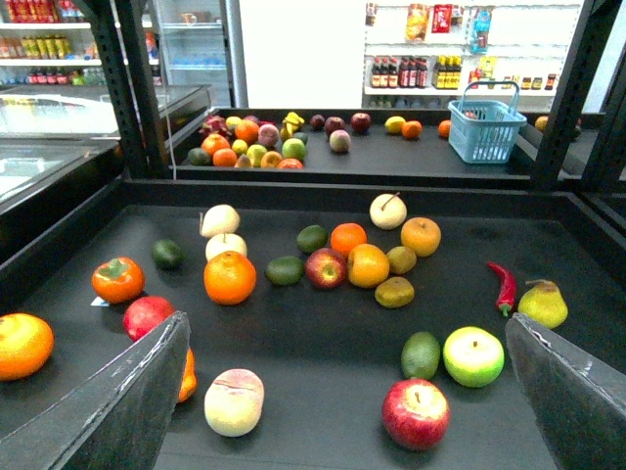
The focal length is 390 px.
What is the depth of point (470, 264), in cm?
84.5
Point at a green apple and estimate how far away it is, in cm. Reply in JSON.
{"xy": [473, 354], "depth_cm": 56.2}
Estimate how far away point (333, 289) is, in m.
0.769
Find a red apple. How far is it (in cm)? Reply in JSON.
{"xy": [416, 412], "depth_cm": 47.8}
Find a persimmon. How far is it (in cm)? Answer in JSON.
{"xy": [117, 278], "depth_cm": 70.1}
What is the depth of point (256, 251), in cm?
90.2
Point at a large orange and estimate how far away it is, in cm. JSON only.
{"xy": [230, 278], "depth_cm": 69.4}
